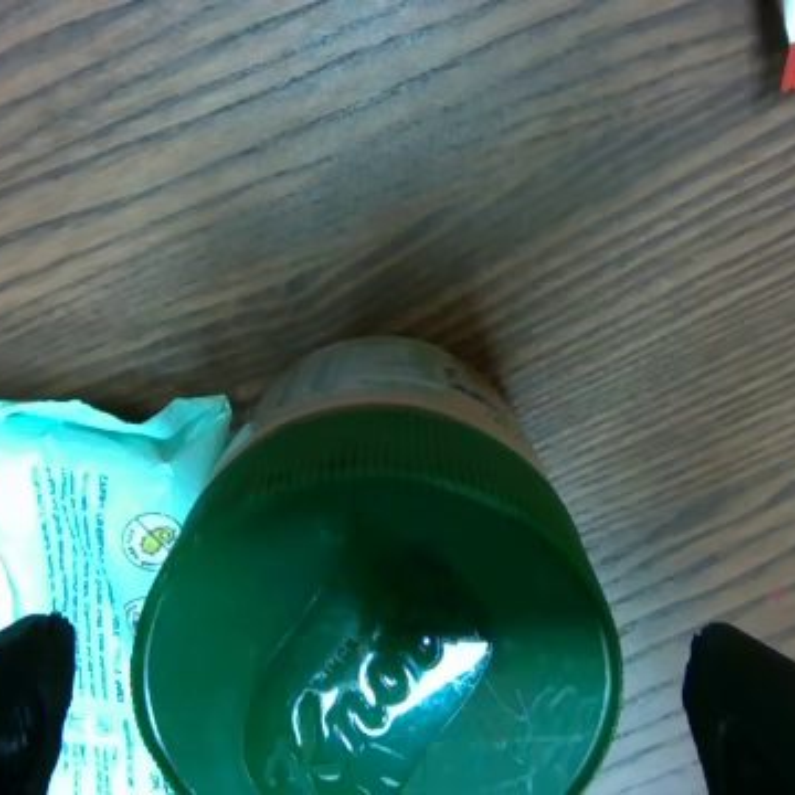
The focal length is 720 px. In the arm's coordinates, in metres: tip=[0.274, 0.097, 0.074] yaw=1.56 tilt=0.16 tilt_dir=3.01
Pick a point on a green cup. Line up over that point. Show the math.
Green cup: at (378, 654)
Going straight down, the gripper lands at: (383, 657)
Gap right in the image: about 0.000 m
Gap up in the image: about 0.003 m
Image right, in the arm's axes = (cos(yaw), sin(yaw)) = (cos(1.56), sin(1.56)) = (0.011, 1.000)
Image up, in the arm's axes = (-sin(yaw), cos(yaw)) = (-1.000, 0.011)
Move = gap right * image right + gap up * image up = 0.000 * (0.011, 1.000) + 0.003 * (-1.000, 0.011) = (-0.003, 0.000) m
Goal = tip + move = (0.274, 0.097) + (-0.003, 0.000) = (0.271, 0.097) m
Distance to move = sqrt((-0.003)^2 + 0.000^2) = 0.003 m
Lined up before moving (within 0.02 m)? 0.003 < 0.02, so yes
